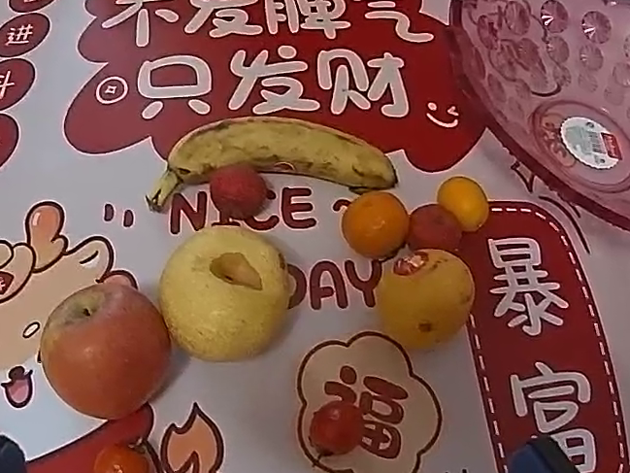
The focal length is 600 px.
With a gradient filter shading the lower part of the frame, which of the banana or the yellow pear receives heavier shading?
the yellow pear

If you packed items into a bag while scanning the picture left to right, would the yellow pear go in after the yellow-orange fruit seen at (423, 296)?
no

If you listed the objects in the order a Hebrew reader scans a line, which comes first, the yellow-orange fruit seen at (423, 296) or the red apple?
the yellow-orange fruit

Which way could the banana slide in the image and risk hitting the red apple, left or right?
left

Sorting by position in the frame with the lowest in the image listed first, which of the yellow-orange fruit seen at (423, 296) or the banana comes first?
the yellow-orange fruit

